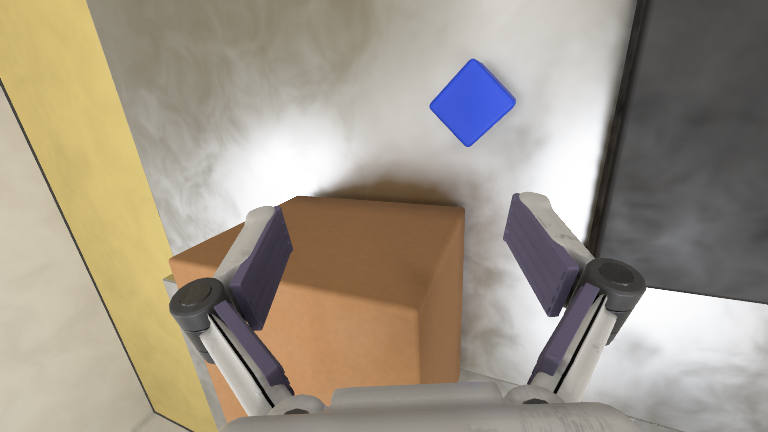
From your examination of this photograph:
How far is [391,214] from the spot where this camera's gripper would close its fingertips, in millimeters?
185

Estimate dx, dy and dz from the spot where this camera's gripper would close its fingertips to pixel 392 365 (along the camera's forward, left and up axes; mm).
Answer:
(64, 0, -95)

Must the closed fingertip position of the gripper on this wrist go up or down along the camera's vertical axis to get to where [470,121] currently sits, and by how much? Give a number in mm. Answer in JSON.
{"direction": "up", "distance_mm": 79}

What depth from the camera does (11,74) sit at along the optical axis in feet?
6.968

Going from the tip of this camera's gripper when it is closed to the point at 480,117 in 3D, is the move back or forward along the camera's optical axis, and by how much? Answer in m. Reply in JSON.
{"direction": "forward", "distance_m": 0.110}

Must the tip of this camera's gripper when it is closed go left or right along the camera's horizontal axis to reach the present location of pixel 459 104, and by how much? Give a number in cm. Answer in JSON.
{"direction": "right", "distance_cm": 5.5}

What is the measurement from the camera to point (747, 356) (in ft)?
0.914

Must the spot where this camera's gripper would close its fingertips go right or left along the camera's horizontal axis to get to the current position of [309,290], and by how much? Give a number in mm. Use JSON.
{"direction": "left", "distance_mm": 55}

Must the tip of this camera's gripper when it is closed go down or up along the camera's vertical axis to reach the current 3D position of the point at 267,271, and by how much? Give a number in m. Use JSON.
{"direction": "down", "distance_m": 0.018}

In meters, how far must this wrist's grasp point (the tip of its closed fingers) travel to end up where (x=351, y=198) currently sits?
0.251

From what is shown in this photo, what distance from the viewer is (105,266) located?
2.635 meters

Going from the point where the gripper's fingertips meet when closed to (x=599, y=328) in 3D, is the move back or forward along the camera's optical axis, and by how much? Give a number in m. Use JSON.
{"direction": "back", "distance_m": 0.053}

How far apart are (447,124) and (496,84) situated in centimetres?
4.6

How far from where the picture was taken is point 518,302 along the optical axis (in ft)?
1.134

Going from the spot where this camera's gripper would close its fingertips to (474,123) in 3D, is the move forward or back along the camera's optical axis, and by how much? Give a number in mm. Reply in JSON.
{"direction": "forward", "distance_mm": 113}

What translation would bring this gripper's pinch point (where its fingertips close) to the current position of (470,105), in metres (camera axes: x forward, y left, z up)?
(0.109, -0.063, 0.090)

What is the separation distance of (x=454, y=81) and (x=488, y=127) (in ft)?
0.148

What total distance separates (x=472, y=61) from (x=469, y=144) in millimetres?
62

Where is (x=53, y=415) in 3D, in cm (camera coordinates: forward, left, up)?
(269.5, 288.6, -174.2)

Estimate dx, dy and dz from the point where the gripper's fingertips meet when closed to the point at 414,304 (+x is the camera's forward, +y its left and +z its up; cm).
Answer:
(4.6, -1.2, -5.0)
